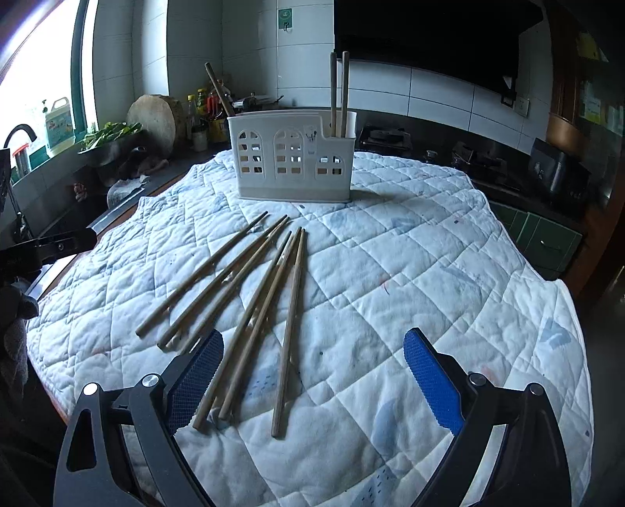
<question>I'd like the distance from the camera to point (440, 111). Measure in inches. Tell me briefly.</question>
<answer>From the lens, point (440, 111) is about 33.6 inches away.</answer>
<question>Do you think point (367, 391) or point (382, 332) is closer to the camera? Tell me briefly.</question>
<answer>Between point (367, 391) and point (382, 332), the one that comes first in depth is point (367, 391).</answer>
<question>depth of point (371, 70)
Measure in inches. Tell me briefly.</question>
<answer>Point (371, 70) appears at a camera distance of 32.2 inches.</answer>
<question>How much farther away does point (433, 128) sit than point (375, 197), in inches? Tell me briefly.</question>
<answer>The depth of point (433, 128) exceeds that of point (375, 197) by 20.2 inches.</answer>
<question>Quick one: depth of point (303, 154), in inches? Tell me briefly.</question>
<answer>In camera coordinates, point (303, 154) has a depth of 12.7 inches.</answer>
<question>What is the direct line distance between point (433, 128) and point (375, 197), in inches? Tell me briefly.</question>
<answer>The actual distance between point (433, 128) and point (375, 197) is close to 34.6 inches.</answer>
